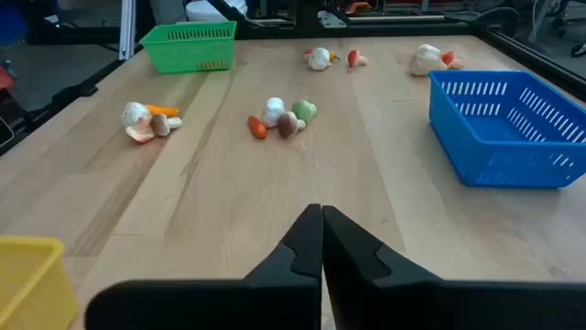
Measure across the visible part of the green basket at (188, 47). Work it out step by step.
True size ≈ 14.2 cm
Edge pixels: (146, 50), (233, 44)
Size in the image = √((233 - 146)² + (50 - 44)²) = 87 px
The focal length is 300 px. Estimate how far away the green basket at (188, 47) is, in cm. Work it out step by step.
Distance from the camera = focal length · true size / size in the image = 300 · 14.2 / 87 = 49.0 cm
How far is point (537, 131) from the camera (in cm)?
30.3
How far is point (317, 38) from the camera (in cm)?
65.7
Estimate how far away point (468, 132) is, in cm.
24.4
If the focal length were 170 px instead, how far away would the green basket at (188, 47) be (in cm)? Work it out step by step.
Distance from the camera = focal length · true size / size in the image = 170 · 14.2 / 87 = 27.7 cm
